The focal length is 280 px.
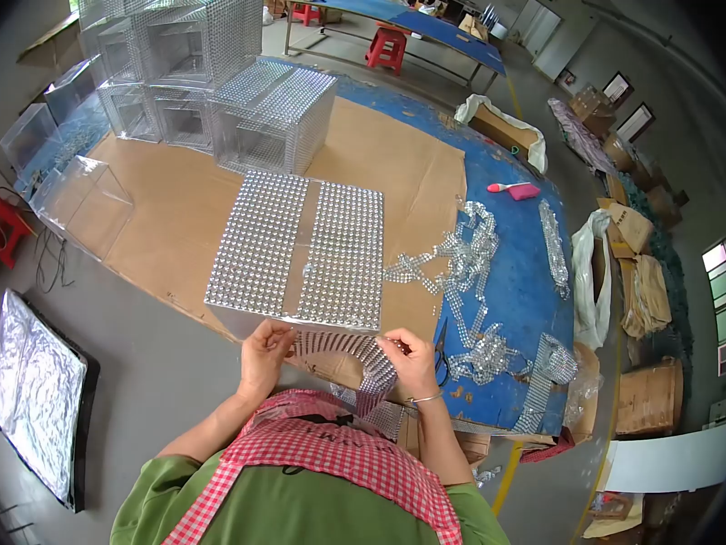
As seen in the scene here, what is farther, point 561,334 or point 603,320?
point 603,320

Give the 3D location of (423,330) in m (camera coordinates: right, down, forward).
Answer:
(0.156, 0.145, 0.689)

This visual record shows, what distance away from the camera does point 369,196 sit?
480mm

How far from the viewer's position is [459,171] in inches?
37.58

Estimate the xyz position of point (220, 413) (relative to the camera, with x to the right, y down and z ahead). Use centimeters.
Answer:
(-18.1, 18.2, 29.3)

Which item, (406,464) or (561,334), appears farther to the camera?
(561,334)

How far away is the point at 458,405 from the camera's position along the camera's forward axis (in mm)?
632

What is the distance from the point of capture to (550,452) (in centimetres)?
69.1

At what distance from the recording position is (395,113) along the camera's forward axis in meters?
0.991

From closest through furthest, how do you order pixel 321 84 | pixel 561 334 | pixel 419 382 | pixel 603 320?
pixel 419 382 → pixel 321 84 → pixel 561 334 → pixel 603 320

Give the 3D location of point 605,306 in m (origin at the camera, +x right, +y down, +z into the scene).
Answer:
(1.164, 0.153, 0.947)

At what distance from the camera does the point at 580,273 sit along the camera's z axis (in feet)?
3.155

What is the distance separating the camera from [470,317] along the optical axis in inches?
29.20

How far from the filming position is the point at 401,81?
2105 mm

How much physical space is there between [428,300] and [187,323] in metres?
1.018

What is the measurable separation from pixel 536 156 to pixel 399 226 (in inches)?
46.92

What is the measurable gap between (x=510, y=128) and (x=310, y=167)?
51.23 inches

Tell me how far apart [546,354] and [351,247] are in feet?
2.450

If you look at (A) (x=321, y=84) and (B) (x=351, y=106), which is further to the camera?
(B) (x=351, y=106)

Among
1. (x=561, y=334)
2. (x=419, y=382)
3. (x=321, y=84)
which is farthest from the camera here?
(x=561, y=334)

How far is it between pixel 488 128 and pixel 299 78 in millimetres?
1199

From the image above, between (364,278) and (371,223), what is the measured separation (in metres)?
0.099

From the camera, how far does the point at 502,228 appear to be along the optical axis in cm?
90.5
